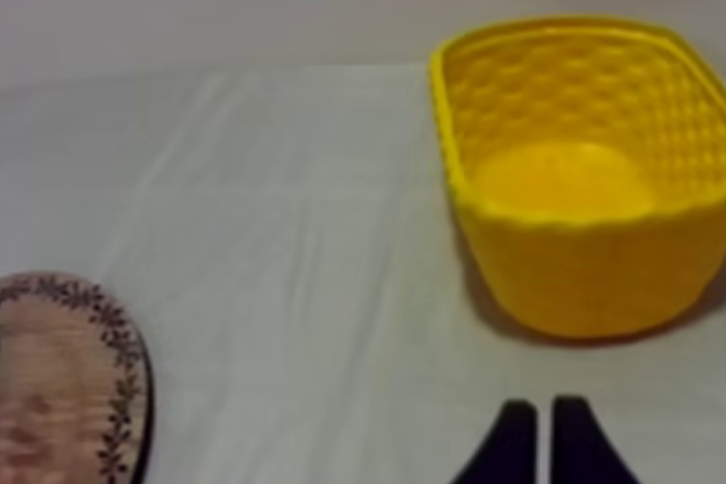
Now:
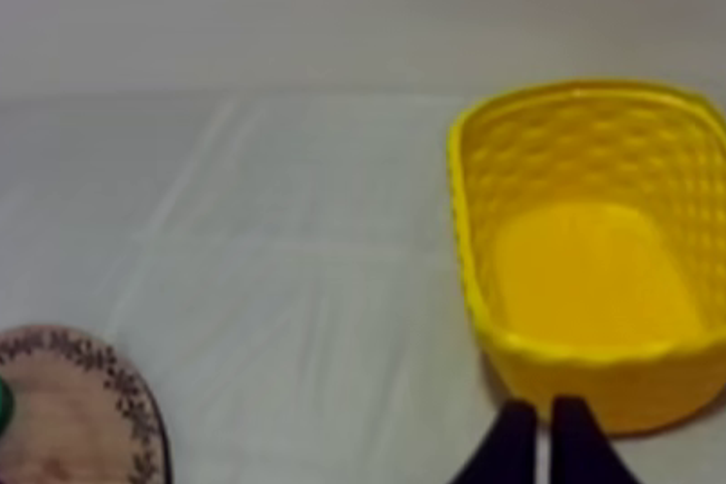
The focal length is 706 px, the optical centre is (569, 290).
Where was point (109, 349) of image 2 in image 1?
[96, 288]
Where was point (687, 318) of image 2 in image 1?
hidden
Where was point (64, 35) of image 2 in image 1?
[55, 21]
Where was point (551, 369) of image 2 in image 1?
[531, 237]
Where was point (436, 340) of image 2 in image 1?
[419, 263]
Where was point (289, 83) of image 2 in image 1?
[274, 59]
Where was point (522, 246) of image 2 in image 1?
[502, 180]
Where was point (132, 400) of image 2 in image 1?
[117, 330]
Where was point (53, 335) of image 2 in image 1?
[40, 280]
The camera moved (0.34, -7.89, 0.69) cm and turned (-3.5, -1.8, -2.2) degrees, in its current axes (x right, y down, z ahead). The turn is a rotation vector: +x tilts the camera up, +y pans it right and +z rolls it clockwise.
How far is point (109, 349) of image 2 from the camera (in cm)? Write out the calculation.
Match in image 1: (96, 288)
Lens distortion: too large to triangulate
Estimated depth ≈ 40.6 cm
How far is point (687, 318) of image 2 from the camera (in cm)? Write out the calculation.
Match in image 1: hidden, so can't triangulate
Estimated depth ≈ 44.7 cm
